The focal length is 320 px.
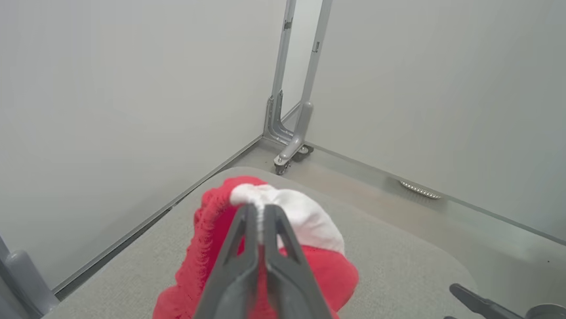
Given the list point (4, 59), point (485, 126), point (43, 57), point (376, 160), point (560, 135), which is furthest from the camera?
point (376, 160)

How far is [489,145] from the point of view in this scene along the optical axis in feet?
3.455

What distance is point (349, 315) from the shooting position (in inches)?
17.29

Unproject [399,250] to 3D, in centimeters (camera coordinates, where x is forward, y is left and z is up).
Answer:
(57.8, -20.7, -16.2)

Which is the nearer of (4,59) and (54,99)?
(4,59)

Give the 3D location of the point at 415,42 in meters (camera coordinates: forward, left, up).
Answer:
(1.044, -0.417, 0.368)

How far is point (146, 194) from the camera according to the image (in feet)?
2.867

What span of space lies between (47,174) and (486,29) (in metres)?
1.176

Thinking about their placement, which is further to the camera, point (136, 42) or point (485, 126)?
point (485, 126)

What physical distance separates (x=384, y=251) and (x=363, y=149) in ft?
2.486

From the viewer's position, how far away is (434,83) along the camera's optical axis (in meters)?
1.082

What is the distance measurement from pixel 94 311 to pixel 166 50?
0.544 m

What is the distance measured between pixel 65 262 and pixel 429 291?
0.761m

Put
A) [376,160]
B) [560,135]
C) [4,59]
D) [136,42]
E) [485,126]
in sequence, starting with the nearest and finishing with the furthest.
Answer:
[4,59] < [136,42] < [560,135] < [485,126] < [376,160]

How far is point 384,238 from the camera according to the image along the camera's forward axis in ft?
1.928

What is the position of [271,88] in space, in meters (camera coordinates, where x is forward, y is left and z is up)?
(1.276, 0.044, 0.273)

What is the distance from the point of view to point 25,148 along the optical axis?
52.1 centimetres

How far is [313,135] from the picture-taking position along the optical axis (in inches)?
52.10

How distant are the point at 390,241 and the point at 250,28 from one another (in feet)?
2.366

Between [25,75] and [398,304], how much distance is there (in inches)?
26.18

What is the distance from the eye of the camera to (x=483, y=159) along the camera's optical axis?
104.6 centimetres

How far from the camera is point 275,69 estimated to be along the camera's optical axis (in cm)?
122.7

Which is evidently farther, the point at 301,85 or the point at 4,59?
the point at 301,85
